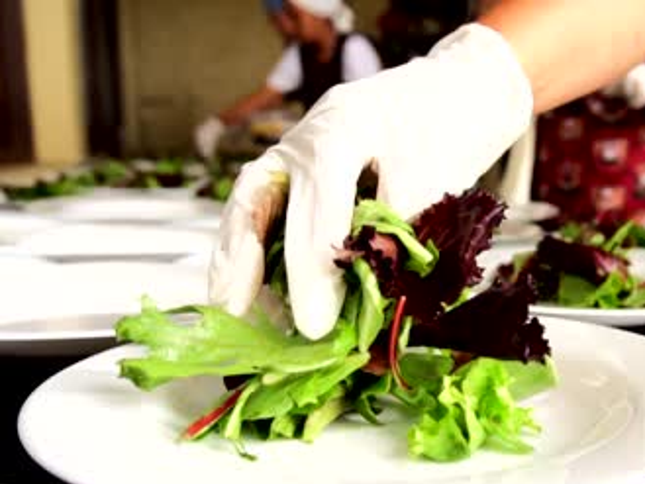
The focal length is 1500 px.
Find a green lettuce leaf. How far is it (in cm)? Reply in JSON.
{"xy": [220, 345], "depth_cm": 61.6}
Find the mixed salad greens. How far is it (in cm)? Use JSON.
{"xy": [371, 343], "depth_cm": 63.8}
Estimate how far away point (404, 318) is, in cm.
63.2
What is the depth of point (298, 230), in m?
0.631
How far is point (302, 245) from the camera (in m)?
0.629
